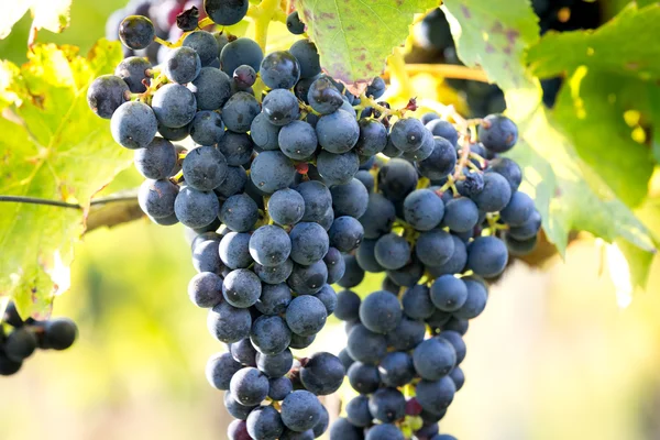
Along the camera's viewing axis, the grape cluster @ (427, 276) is 38.3cm out.
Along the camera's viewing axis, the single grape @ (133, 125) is 31.0cm out.
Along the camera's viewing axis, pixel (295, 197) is 31.6cm out.
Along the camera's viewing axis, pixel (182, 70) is 31.4cm out.
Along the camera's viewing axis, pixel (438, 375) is 37.1cm out.
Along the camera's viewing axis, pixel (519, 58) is 40.9cm out.
